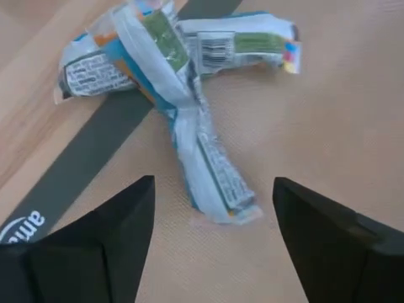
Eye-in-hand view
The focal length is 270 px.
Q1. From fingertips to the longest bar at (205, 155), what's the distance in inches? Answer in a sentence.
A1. The longest bar at (205, 155) is located 1.2 inches from the end effector's fingertips.

